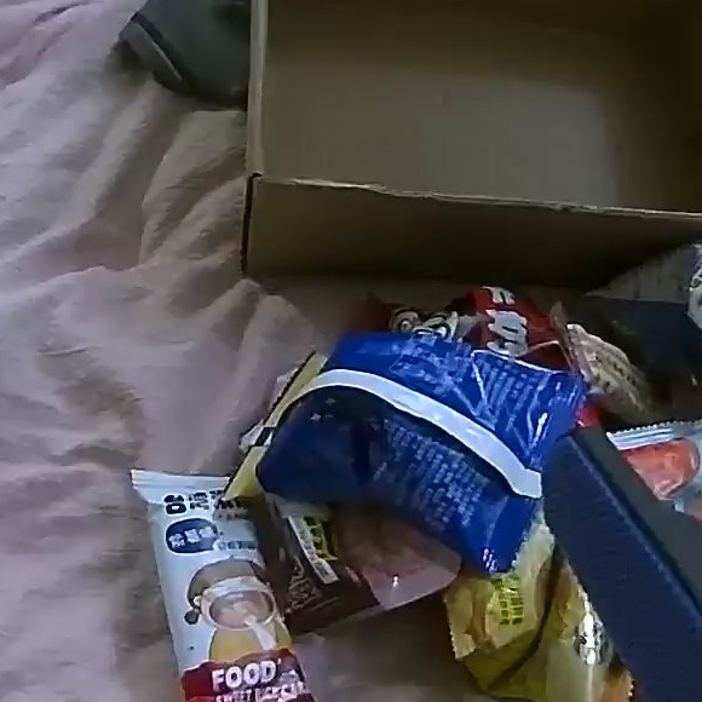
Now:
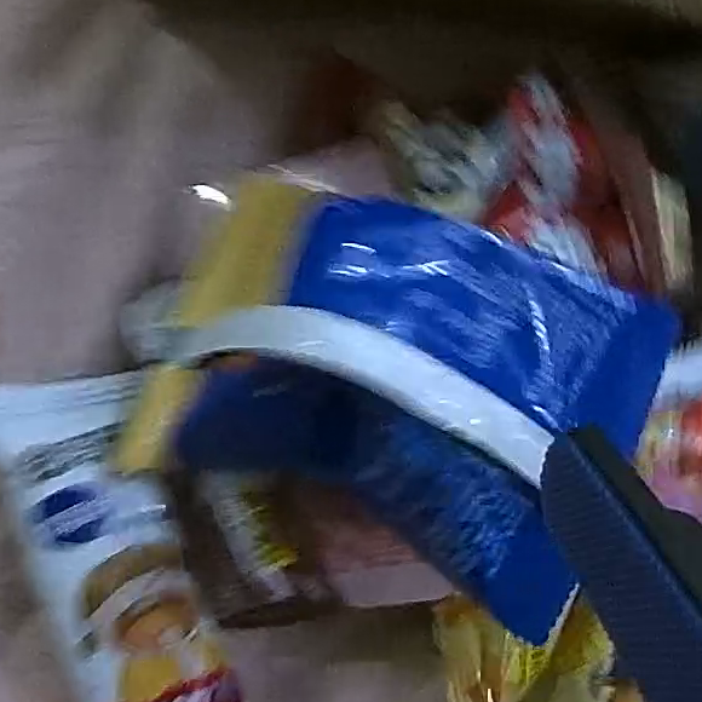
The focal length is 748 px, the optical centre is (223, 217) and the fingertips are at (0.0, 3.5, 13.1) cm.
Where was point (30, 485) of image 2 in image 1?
[162, 517]
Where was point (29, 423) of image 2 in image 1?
[168, 489]
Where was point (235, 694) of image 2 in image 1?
[299, 675]
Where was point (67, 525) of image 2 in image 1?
[183, 541]
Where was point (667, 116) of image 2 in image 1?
[614, 309]
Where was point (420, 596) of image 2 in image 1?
[432, 588]
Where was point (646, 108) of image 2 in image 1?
[600, 309]
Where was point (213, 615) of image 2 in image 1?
[283, 612]
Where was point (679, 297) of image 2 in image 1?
[618, 403]
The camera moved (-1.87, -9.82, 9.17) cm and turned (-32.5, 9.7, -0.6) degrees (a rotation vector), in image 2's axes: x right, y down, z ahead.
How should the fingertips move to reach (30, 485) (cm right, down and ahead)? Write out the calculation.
In image 1: (162, 517)
Lens distortion: large, but it has little effect on this depth
Corrected for the turn = (162, 517) rotated by (32.5, -9.7, 0.6) degrees = (34, 76)
Shift in y = 76 - 485 = -409 px
Pixels from centre = 76 - 217 = -141 px
Depth = (focal length · move down - pixels from centre · move ahead) / shift = (748 · (-9.82) - (-141) · 9.17) / (-409) = (-7345.36 - (-1292.97)) / (-409) = -6052.39 / (-409) = 14.8 cm
Right of the camera ≈ -4.1 cm
Down from the camera ≈ 5.7 cm
Offset = (right, down, depth) - fingertips = (-4.1, 5.7, 14.8) - (0.0, 3.5, 13.1) = (-4.1, 2.2, 1.7) cm
Would closing now pinch that exact spot? no
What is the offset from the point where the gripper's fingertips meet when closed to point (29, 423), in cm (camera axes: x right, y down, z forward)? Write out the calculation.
In image 1: (168, 489)
Lens distortion: large, but it has little effect on this depth
Corrected for the turn = (168, 489) rotated by (32.5, -9.7, 0.6) degrees = (38, 50)
Shift in y = 50 - 423 = -373 px
Pixels from centre = 50 - 217 = -167 px
Depth = (focal length · move down - pixels from centre · move ahead) / shift = (748 · (-9.82) - (-167) · 9.17) / (-373) = (-7345.36 - (-1531.39)) / (-373) = -5813.97 / (-373) = 15.6 cm
Right of the camera ≈ -4.3 cm
Down from the camera ≈ 4.5 cm
Offset = (right, down, depth) - fingertips = (-4.3, 4.5, 15.6) - (0.0, 3.5, 13.1) = (-4.3, 1.0, 2.5) cm
Would closing now pinch that exact spot? no
